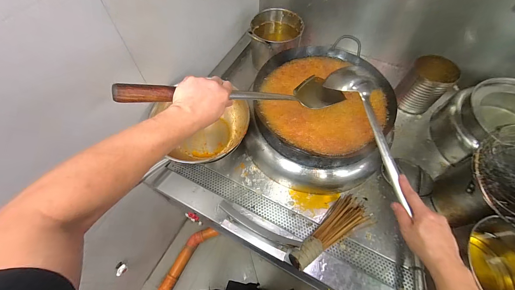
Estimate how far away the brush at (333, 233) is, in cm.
68.3
